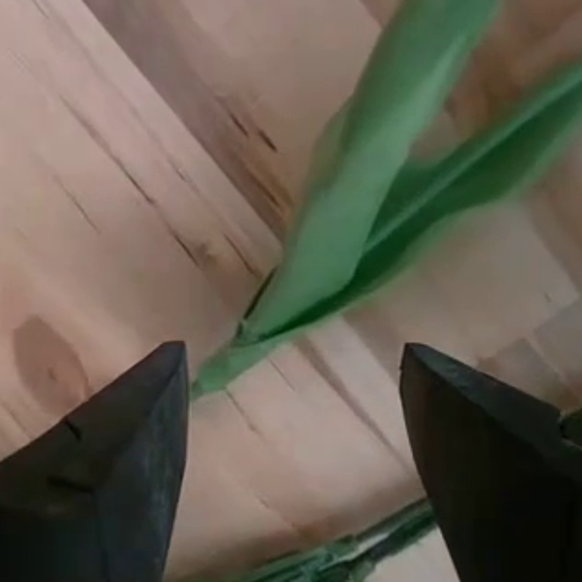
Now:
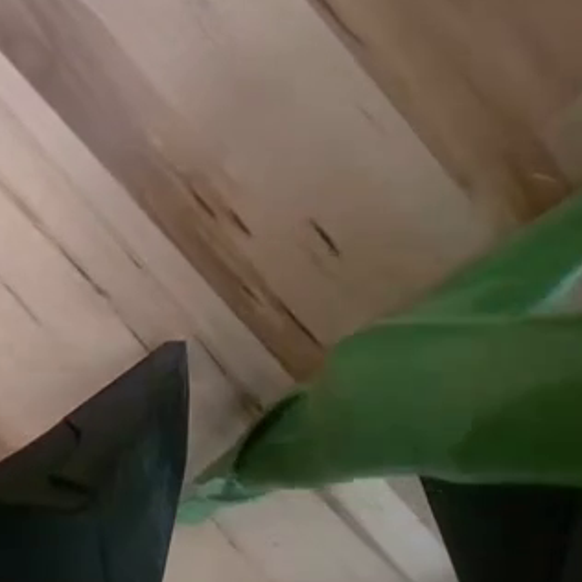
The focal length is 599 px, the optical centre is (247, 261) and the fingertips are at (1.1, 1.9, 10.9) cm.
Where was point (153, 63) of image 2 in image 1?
[203, 8]
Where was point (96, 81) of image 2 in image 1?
[156, 23]
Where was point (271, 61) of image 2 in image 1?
[300, 9]
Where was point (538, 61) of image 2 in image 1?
[510, 14]
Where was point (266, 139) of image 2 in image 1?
[291, 71]
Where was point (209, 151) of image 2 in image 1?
[246, 82]
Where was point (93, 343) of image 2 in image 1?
[142, 248]
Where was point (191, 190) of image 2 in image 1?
[229, 113]
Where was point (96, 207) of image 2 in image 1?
[150, 128]
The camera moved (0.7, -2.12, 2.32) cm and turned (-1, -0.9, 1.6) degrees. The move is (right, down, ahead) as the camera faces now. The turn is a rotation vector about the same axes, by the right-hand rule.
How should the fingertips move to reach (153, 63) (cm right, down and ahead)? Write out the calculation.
In image 1: (203, 8)
Lens distortion: small
Corrected for the turn = (203, 8) rotated by (1, 0.9, -1.6) degrees = (205, -3)
Disparity in y = -3 - 63 = -66 px
Pixels from centre = -3 - 261 = -264 px
Depth = (focal length · move down - pixels from centre · move ahead) / disparity = (599 · (-2.12) - (-264) · 2.32) / (-66) = (-1269.88 - (-612.48)) / (-66) = -657.4 / (-66) = 10.0 cm
Right of the camera = (x - centre x) · depth / focal length = (153 - 247) · 10.0 / 599 = -1.6 cm
Down from the camera = (y - centre y) · depth / focal length = (63 - 261) · 10.0 / 599 = -3.3 cm
Offset = (right, down, depth) - fingertips = (-1.6, -3.3, 10.0) - (1.1, 1.9, 10.9) = (-2.7, -5.2, -0.9) cm
Would the fingertips close on that exact spot? no
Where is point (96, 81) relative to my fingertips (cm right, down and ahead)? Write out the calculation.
In image 1: (156, 23)
Lens distortion: small
Corrected for the turn = (156, 23) rotated by (1, 0.9, -1.6) degrees = (158, 14)
Disparity in y = 14 - 81 = -67 px
Pixels from centre = 14 - 261 = -247 px
Depth = (focal length · move down - pixels from centre · move ahead) / disparity = (599 · (-2.12) - (-247) · 2.32) / (-67) = (-1269.88 - (-573.04)) / (-67) = -696.84 / (-67) = 10.4 cm
Right of the camera = (x - centre x) · depth / focal length = (96 - 247) · 10.4 / 599 = -2.6 cm
Down from the camera = (y - centre y) · depth / focal length = (81 - 261) · 10.4 / 599 = -3.1 cm
Offset = (right, down, depth) - fingertips = (-2.6, -3.1, 10.4) - (1.1, 1.9, 10.9) = (-3.7, -5.0, -0.5) cm
Would the fingertips close on that exact spot? no
